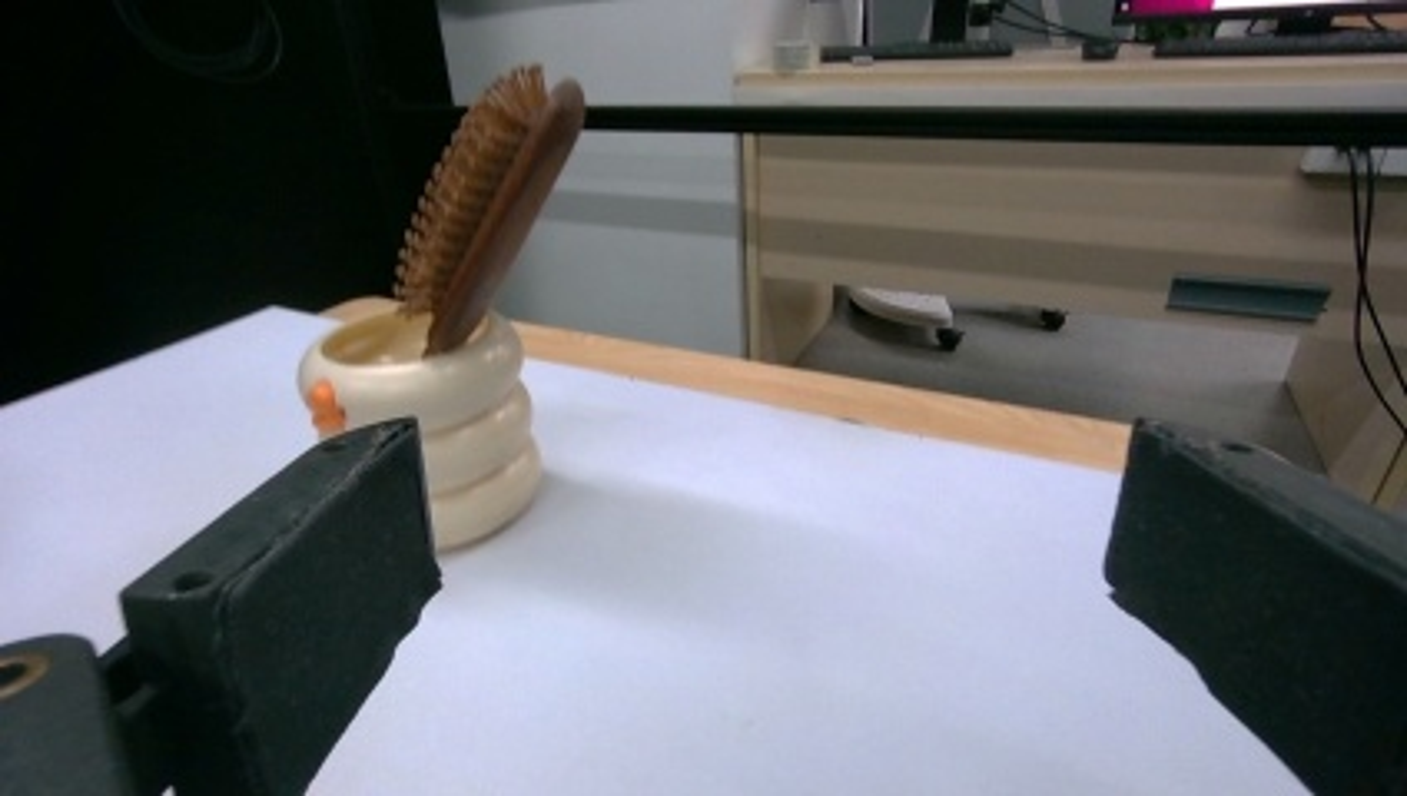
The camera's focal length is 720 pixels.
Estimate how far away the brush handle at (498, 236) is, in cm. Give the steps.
Real size ~ 12.5 cm
Edge pixels: (440, 349), (579, 84)
Apparent size = sqrt((579 - 440)**2 + (349 - 84)**2) = 299 px
Distance = focal length * real size / apparent size = 720 * 12.5 / 299 = 30.1 cm
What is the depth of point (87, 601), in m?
0.330
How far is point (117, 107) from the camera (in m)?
1.231
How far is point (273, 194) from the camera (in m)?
1.470
